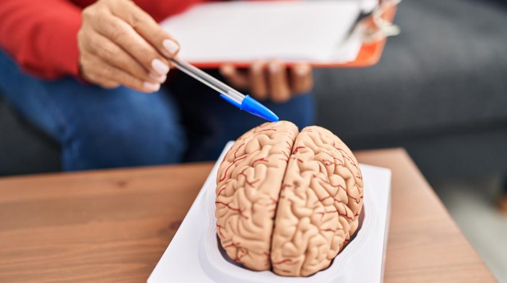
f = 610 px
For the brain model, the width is 13 centimetres.
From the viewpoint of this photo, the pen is 56 centimetres away.
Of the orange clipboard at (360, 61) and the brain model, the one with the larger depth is the orange clipboard.
